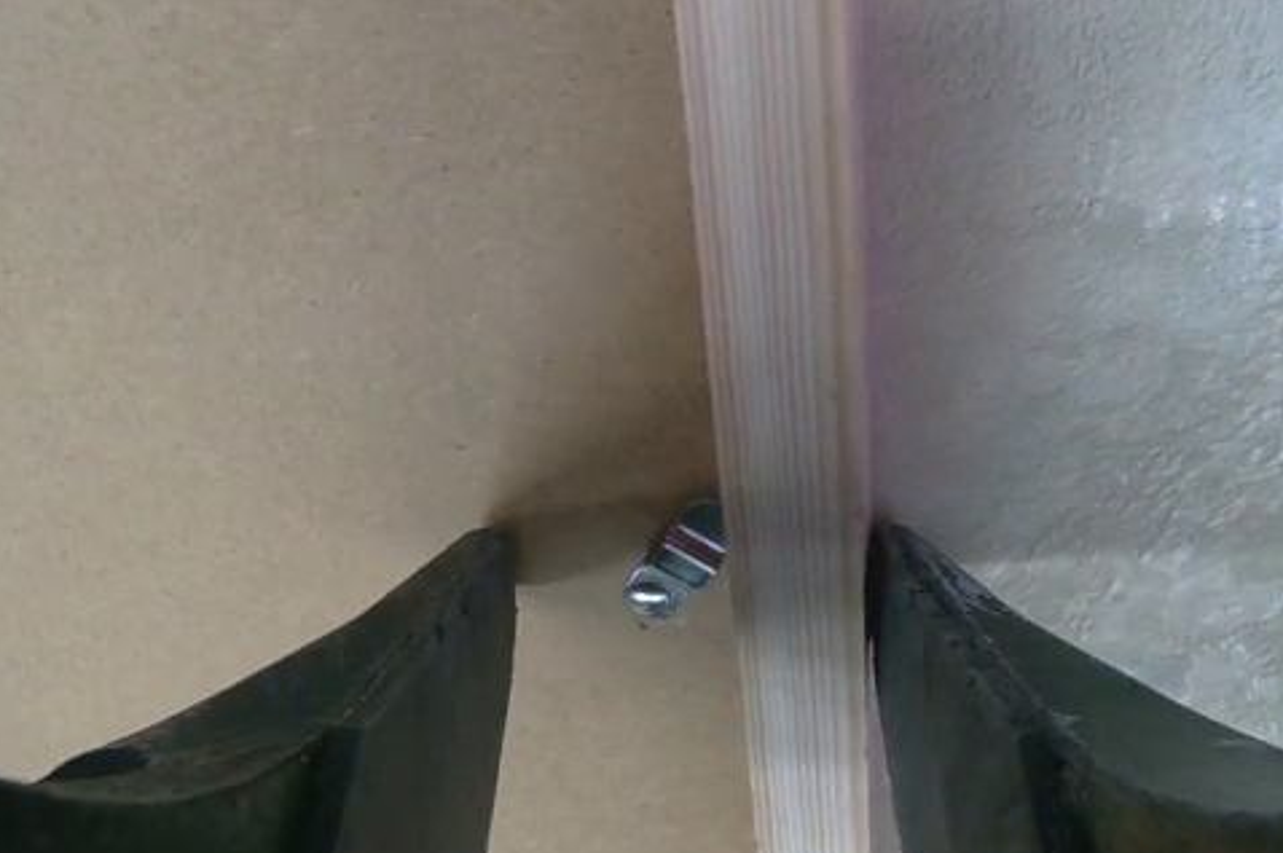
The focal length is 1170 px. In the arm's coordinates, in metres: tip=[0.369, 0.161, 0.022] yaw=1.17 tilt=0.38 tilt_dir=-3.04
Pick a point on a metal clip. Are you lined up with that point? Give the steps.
Metal clip: pixel (683, 561)
Spot straight below the gripper: (700, 536)
Offset right in the picture ~ -0.002 m
Offset up in the picture ~ -0.005 m
Picture right, in the arm's axes = (cos(yaw), sin(yaw)) = (cos(1.17), sin(1.17)) = (0.390, 0.921)
Picture up, in the arm's axes = (-sin(yaw), cos(yaw)) = (-0.921, 0.390)
Move = offset right * picture right + offset up * picture up = -0.002 * (0.390, 0.921) + (-0.005) * (-0.921, 0.390) = (0.004, -0.004) m
Target = tip + move = (0.369, 0.161) + (0.004, -0.004) = (0.373, 0.157) m
Length of the move = sqrt(0.004**2 + (-0.004)**2) = 0.006 m
Lined up (within 0.02 m)? 0.006 < 0.02, so yes
